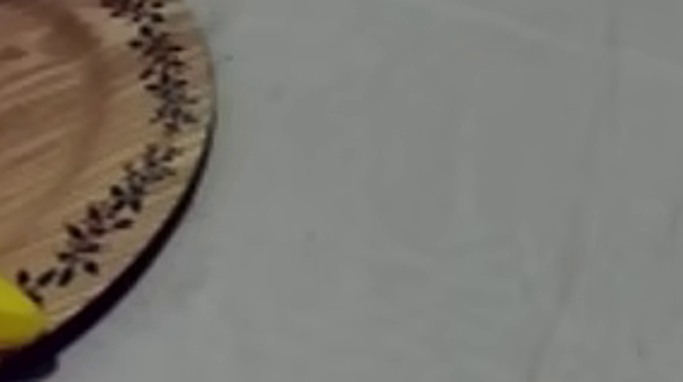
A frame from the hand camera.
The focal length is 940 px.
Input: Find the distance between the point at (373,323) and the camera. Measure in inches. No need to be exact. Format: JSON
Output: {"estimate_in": 13}
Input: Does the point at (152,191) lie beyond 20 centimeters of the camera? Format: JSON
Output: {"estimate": true}
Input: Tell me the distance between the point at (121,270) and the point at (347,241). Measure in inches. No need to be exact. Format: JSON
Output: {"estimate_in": 3}
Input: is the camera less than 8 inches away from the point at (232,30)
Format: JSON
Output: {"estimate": false}
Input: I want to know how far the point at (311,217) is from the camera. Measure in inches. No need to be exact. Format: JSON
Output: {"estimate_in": 14}
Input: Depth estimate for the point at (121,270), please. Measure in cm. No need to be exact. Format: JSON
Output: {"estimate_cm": 32}
